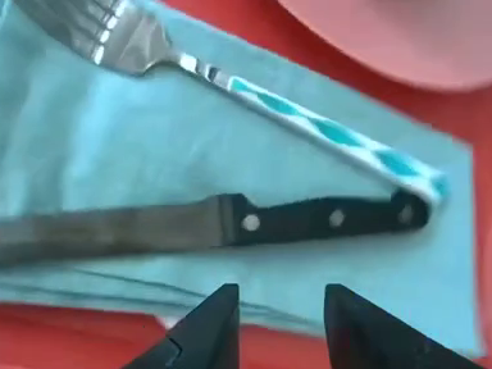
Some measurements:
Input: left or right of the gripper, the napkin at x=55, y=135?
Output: left
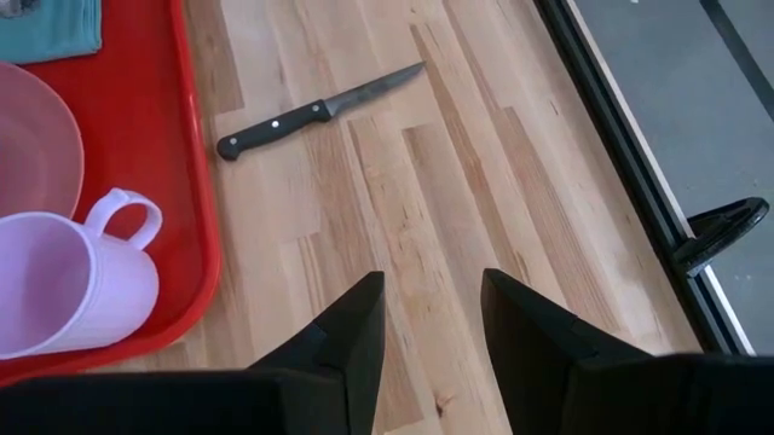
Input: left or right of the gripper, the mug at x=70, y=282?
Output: left
